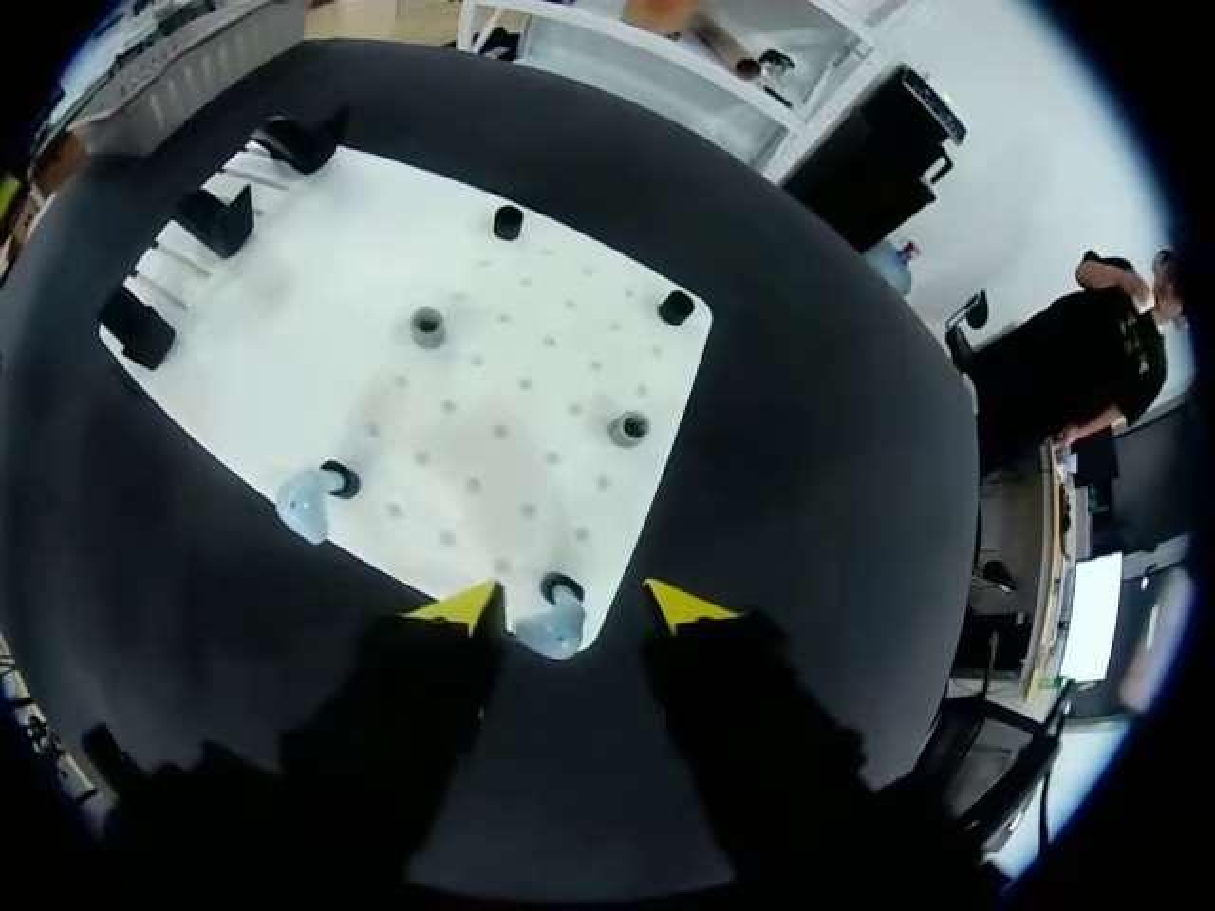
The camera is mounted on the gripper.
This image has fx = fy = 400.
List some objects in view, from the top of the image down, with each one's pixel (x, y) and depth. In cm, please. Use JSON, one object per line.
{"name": "blue water bottle", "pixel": [891, 260], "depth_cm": 101.7}
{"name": "gray cylindrical peg", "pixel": [428, 329], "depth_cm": 13.1}
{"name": "white pegboard", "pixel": [507, 412], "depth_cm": 13.9}
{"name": "gray cylindrical peg", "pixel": [627, 431], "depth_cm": 14.7}
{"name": "light blue plastic part", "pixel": [300, 503], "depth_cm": 8.3}

